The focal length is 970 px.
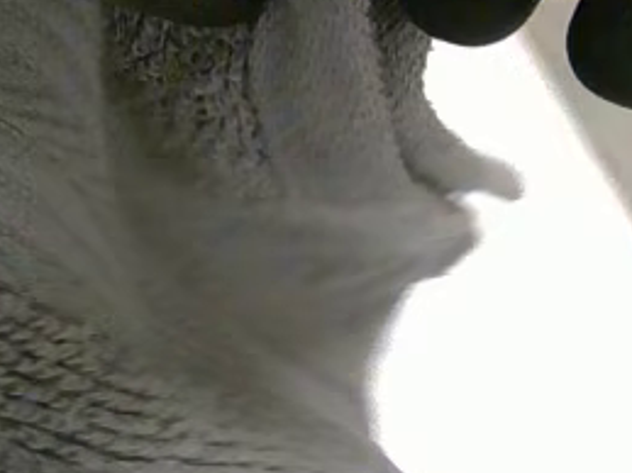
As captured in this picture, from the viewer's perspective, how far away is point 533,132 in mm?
605

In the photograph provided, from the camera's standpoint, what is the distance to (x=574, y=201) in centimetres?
58.9

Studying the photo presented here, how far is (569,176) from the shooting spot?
1.995 feet

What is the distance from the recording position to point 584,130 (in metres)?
0.67

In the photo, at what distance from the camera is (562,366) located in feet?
1.50
